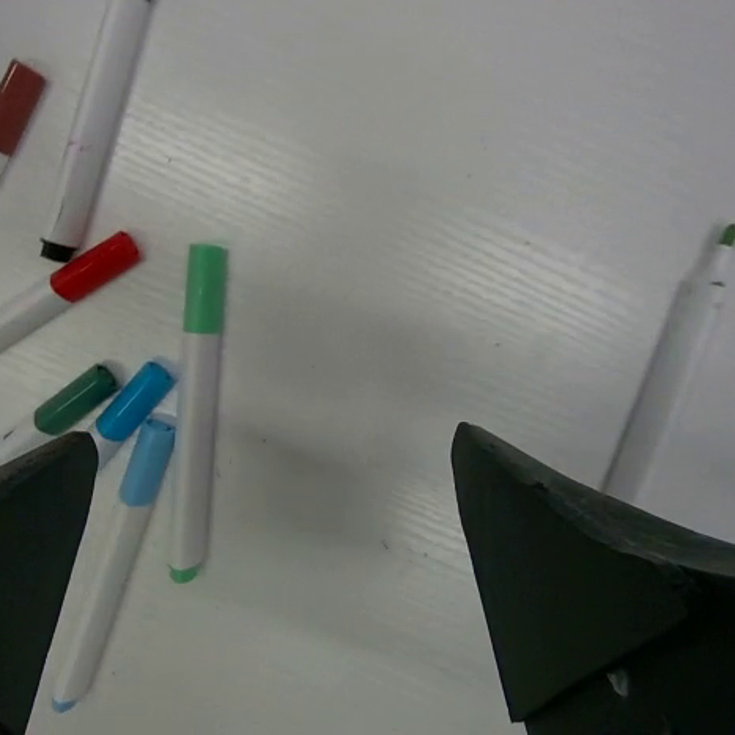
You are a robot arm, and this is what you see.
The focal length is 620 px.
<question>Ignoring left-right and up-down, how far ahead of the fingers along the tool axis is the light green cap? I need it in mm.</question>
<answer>76 millimetres.</answer>
